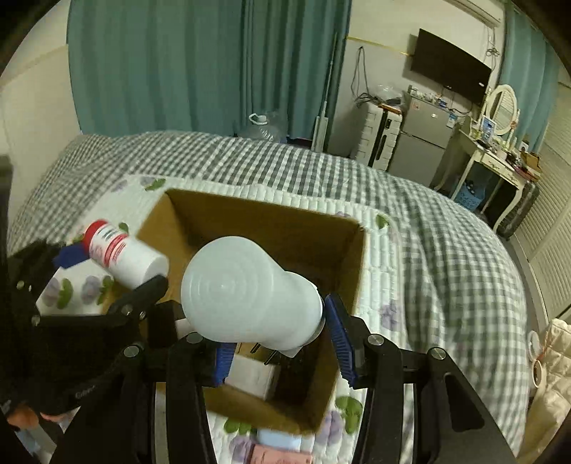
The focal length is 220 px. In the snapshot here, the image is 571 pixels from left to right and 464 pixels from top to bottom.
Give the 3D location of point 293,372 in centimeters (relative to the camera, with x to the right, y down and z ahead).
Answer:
(0.8, 14.1, 20.3)

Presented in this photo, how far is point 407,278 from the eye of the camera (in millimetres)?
268

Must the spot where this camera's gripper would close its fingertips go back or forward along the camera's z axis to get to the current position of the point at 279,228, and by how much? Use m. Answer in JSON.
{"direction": "forward", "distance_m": 0.102}

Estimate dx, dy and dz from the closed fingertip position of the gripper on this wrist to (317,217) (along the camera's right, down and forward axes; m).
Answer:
(0.028, -0.057, 0.072)

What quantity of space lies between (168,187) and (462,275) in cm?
50.1

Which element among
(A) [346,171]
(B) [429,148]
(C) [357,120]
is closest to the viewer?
(A) [346,171]

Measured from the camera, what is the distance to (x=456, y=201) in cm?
143.5

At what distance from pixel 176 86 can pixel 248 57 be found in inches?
36.55

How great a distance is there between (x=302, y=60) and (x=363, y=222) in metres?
1.877

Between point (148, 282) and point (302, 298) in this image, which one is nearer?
point (302, 298)

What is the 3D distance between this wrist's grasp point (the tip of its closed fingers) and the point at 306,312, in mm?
35

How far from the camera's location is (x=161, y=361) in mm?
64

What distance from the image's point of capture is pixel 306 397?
0.186m

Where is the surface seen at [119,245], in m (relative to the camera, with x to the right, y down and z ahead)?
(-0.123, 0.004, 0.130)

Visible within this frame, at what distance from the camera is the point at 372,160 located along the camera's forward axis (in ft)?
4.935

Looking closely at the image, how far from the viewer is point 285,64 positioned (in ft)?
4.905

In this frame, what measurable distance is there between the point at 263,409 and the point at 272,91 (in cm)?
220.3

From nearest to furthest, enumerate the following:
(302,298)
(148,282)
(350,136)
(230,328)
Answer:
1. (230,328)
2. (302,298)
3. (148,282)
4. (350,136)

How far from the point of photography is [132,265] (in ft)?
0.416

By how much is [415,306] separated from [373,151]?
1.501m

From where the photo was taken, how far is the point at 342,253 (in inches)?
9.26

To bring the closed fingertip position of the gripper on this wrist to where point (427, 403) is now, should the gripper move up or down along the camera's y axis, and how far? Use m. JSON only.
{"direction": "down", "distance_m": 0.016}

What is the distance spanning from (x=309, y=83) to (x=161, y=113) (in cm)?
130.1

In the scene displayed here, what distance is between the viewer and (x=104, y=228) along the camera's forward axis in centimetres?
13.4

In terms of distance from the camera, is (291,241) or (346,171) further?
(346,171)

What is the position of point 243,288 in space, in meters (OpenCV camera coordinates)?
(-0.012, 0.014, 0.063)

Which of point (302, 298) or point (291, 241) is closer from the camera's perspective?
point (302, 298)
